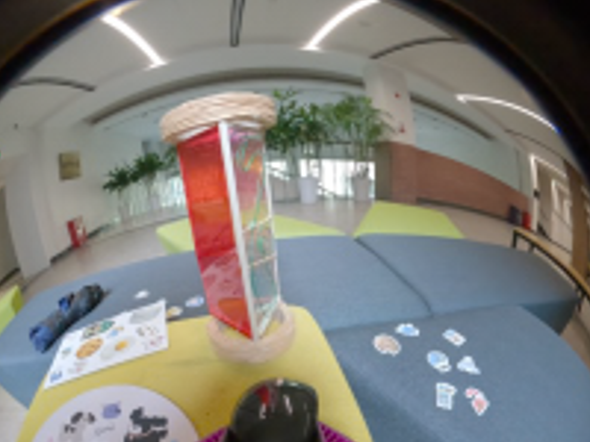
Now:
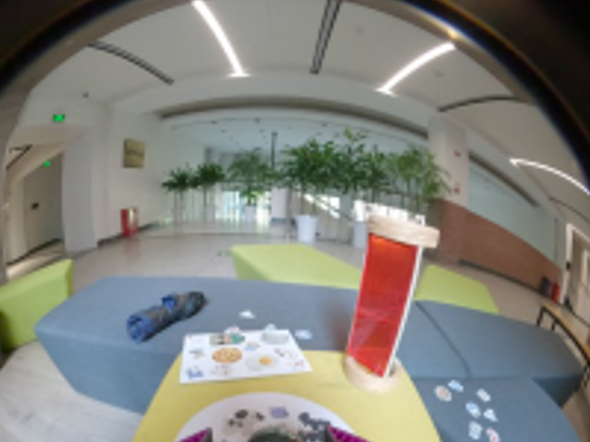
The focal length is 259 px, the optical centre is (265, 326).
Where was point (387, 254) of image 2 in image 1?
[198, 154]
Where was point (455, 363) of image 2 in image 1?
[409, 300]
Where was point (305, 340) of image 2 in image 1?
[193, 308]
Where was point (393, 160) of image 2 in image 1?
[328, 110]
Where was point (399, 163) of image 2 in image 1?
[335, 112]
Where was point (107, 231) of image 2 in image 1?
[57, 247]
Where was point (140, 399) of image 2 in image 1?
hidden
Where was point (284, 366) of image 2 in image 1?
[138, 348]
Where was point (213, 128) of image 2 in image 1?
[145, 120]
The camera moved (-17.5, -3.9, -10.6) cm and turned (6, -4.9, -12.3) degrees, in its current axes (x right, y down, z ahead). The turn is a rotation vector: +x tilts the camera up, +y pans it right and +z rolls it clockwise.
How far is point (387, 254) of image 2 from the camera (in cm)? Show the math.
In image 1: (198, 154)
Lens distortion: too large to triangulate
Estimated depth ≈ 30.5 cm
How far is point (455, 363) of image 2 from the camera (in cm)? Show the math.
In image 1: (409, 300)
Lens distortion: too large to triangulate
Estimated depth ≈ 52.2 cm
